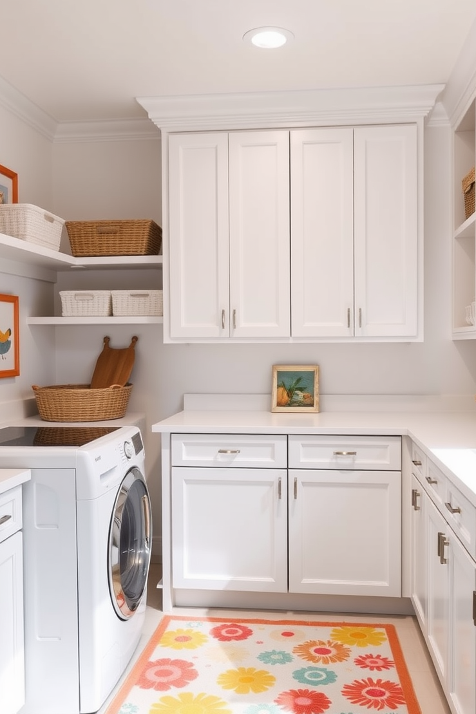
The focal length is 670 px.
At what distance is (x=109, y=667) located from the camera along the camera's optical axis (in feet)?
7.85

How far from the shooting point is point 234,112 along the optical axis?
329 cm

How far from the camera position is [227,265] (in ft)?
10.9

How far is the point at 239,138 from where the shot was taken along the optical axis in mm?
3334

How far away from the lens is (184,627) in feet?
9.74

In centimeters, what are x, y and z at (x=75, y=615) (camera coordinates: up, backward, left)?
(-88, -224, 55)

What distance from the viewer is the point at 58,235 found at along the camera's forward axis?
328 centimetres

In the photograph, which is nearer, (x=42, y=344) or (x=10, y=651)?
(x=10, y=651)

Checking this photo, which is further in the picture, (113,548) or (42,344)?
(42,344)

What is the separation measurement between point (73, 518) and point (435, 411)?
81.0 inches

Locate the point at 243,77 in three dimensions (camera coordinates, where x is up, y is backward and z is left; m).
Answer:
(1.25, -3.05, -0.03)

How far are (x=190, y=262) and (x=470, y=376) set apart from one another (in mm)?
1586

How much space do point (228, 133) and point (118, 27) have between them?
876mm

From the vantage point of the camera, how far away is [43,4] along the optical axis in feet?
7.92

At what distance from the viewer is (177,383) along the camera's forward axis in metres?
3.74

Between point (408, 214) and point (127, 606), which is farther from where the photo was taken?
point (408, 214)

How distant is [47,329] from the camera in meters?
3.75

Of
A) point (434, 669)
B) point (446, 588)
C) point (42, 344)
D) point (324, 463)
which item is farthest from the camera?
point (42, 344)

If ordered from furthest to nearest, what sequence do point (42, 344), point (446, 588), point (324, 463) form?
1. point (42, 344)
2. point (324, 463)
3. point (446, 588)

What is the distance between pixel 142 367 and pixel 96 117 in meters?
1.36

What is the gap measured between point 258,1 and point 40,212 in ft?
4.24

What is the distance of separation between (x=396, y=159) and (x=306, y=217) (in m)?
0.51

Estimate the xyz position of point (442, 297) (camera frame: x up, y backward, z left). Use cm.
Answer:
(32, -353, -109)
